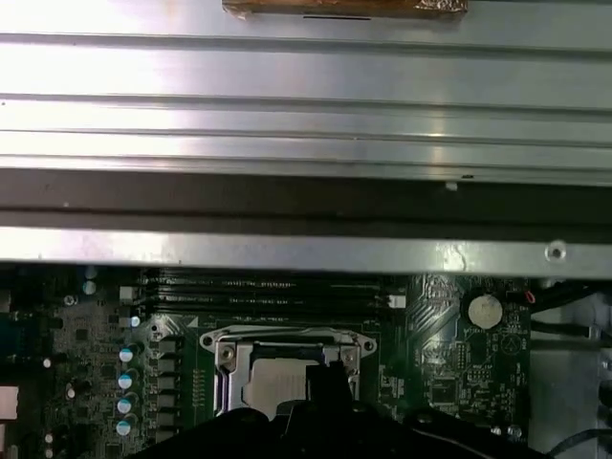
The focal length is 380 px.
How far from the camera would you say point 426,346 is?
22.2 cm

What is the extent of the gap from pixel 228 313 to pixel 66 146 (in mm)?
160

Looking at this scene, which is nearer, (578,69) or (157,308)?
(157,308)

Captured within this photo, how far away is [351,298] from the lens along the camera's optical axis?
0.220m

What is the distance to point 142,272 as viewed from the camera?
0.695ft

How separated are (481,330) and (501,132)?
0.134 m

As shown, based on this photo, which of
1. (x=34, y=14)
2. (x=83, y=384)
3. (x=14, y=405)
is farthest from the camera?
(x=34, y=14)

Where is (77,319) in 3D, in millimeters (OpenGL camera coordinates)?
(-133, -51, -221)

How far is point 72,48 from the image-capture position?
251mm

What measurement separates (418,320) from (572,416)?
0.393 feet

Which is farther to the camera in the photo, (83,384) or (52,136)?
(52,136)

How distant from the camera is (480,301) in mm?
217

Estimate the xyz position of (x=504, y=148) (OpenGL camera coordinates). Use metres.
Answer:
(0.137, 0.058, -0.257)

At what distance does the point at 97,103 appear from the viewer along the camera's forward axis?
0.253 metres

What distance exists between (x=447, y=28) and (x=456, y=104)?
0.051m

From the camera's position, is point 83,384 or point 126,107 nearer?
point 83,384

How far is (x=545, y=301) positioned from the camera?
23.2 cm

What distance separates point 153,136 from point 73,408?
0.176 meters

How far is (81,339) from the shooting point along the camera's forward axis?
22.1 centimetres

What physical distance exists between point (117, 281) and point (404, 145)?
0.659ft

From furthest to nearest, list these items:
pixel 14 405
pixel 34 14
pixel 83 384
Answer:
pixel 34 14
pixel 83 384
pixel 14 405

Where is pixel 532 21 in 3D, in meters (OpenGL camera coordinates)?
(0.153, 0.142, -0.251)

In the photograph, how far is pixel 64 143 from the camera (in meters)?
0.254
